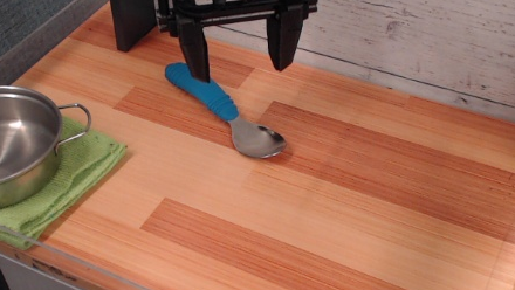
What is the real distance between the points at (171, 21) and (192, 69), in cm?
3.5
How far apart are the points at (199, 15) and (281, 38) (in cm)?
5.4
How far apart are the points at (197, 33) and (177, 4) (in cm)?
2.1
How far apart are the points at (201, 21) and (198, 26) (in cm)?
1.1
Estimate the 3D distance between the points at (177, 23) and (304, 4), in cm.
8.1
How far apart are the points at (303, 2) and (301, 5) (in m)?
0.010
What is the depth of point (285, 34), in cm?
45.0
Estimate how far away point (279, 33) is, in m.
0.453
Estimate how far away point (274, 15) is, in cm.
45.0
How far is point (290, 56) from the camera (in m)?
0.467
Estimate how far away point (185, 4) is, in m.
0.432
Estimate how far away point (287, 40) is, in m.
0.455
